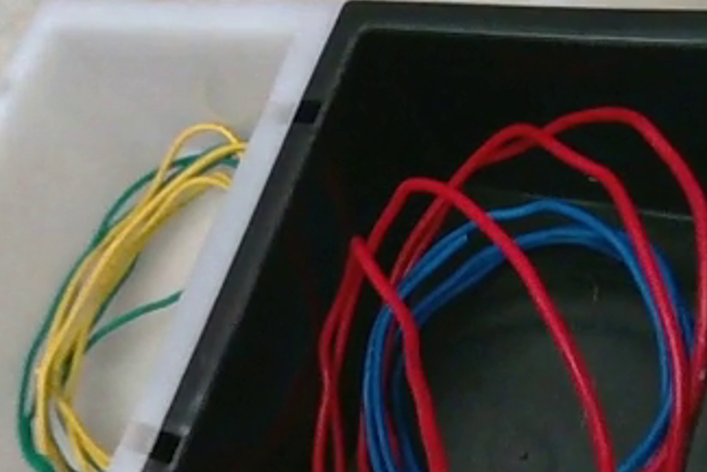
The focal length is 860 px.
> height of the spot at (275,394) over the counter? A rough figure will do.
55 millimeters
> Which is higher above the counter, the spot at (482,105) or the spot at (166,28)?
the spot at (166,28)
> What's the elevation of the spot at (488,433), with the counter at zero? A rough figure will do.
0 millimeters
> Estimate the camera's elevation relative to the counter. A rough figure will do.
237 millimeters
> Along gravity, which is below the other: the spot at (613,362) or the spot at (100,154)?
the spot at (613,362)
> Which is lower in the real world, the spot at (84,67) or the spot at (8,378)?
the spot at (8,378)
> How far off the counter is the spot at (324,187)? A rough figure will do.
70 millimeters
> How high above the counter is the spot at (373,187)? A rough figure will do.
51 millimeters
